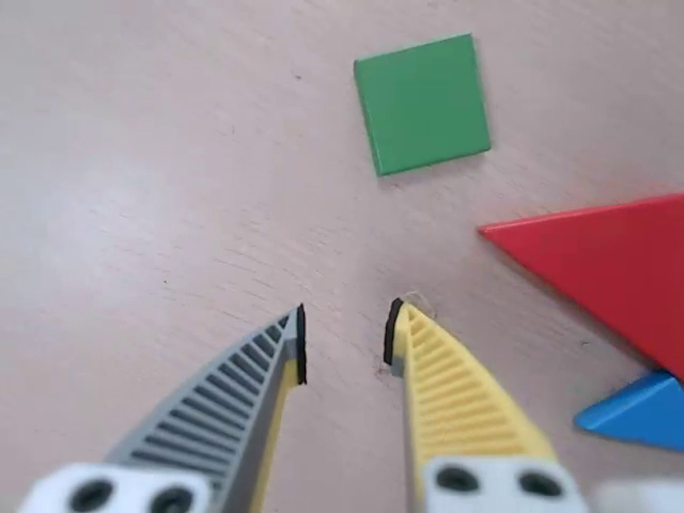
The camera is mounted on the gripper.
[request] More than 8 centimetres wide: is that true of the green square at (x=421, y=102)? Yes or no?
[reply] no
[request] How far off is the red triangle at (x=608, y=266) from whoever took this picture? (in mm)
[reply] 159 millimetres from the camera.
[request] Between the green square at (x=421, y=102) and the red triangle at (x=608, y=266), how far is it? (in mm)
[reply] I'd say 81 millimetres.
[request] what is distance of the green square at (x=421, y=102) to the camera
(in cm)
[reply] The green square at (x=421, y=102) sits about 15.0 centimetres away.
